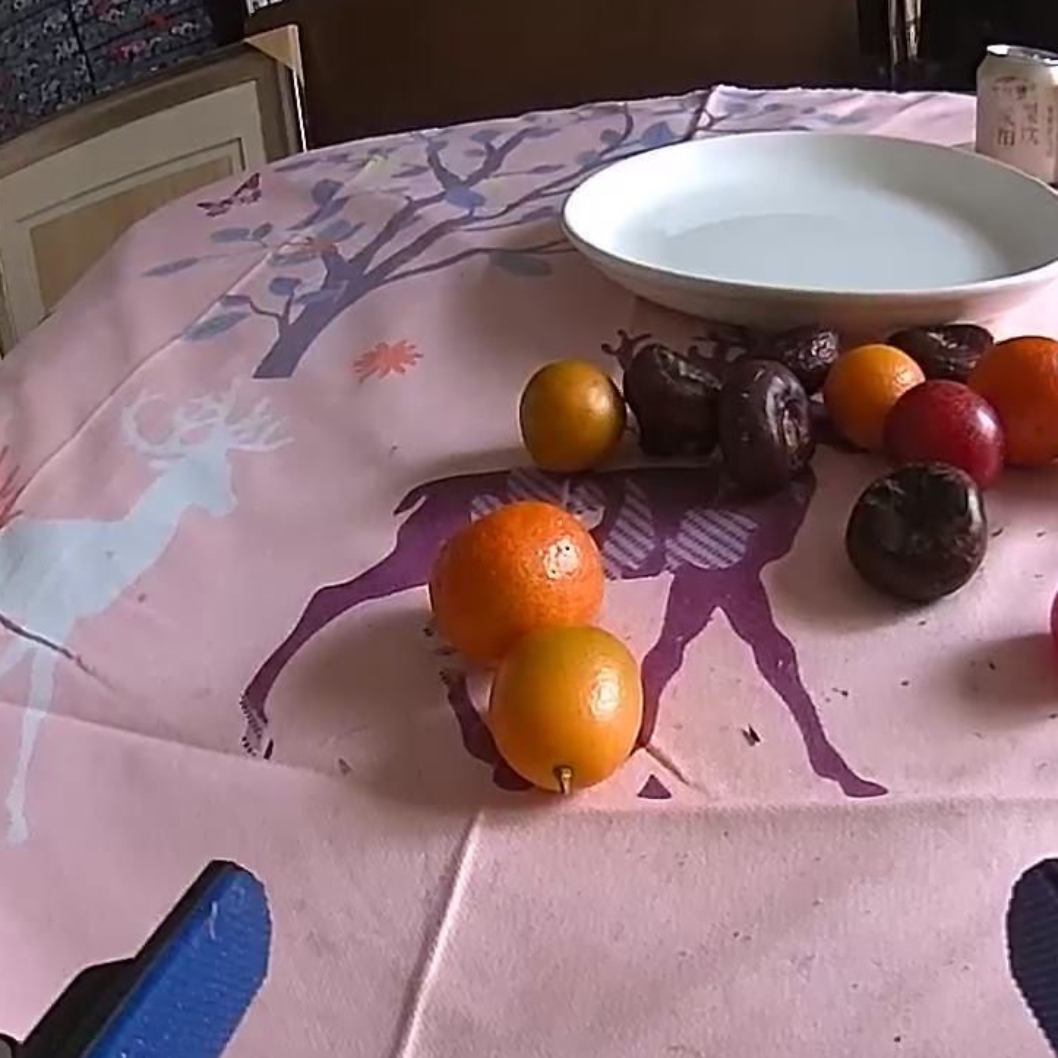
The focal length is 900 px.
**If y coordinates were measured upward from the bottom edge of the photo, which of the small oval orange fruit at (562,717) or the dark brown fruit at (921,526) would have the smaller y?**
the small oval orange fruit

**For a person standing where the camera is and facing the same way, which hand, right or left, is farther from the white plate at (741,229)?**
left

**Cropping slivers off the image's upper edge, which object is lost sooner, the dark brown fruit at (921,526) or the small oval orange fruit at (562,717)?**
the dark brown fruit

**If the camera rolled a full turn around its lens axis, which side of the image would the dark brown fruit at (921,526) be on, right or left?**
right

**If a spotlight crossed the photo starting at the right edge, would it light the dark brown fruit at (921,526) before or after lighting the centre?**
before

